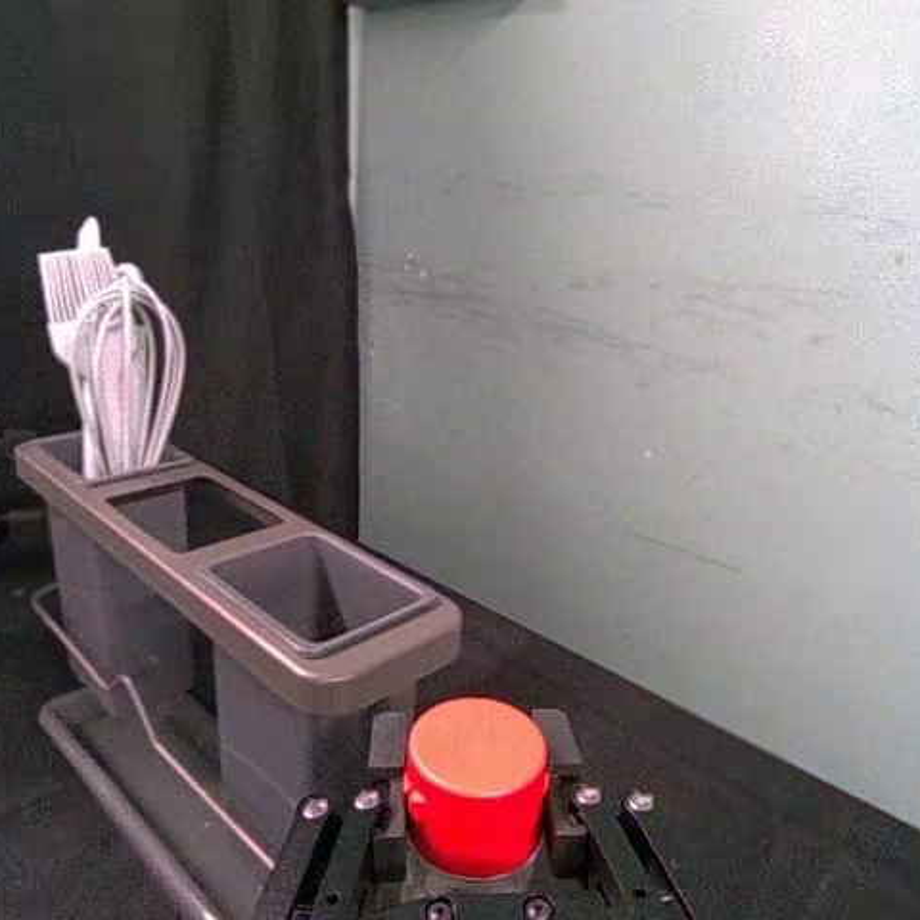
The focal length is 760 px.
What is the depth value of the red cap? Round it.
14 cm.

Can you tell whether the red cap is broader than 5 cm?
No.

